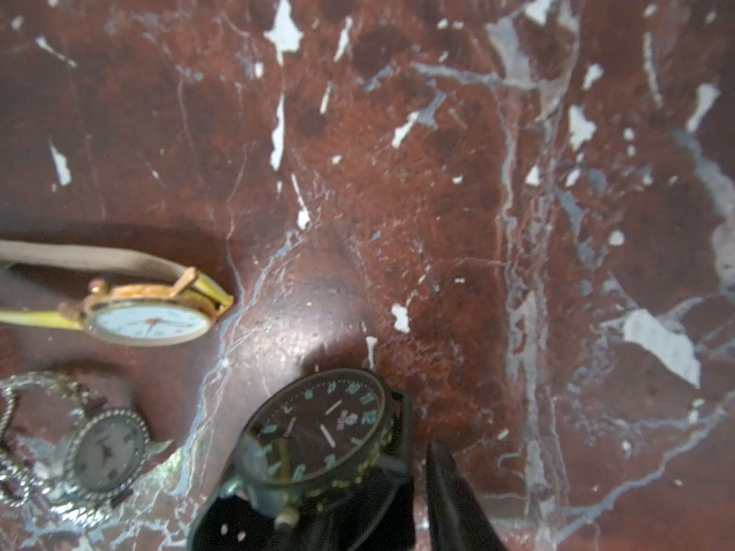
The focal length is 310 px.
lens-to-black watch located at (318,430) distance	78 mm.
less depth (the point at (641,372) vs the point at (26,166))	The point at (641,372).
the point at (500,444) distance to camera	96 mm.
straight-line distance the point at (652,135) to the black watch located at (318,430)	110 mm.
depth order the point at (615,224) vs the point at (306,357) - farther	The point at (306,357).
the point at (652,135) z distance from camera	76 mm.
